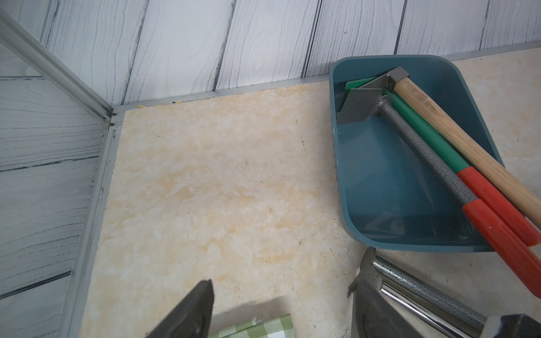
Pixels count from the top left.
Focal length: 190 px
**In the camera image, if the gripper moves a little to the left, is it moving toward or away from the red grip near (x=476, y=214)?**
away from

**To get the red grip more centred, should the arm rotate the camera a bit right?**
yes

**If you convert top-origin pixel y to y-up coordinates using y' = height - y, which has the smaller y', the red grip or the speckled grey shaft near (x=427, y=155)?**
the red grip

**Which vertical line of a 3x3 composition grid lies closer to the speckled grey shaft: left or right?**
right

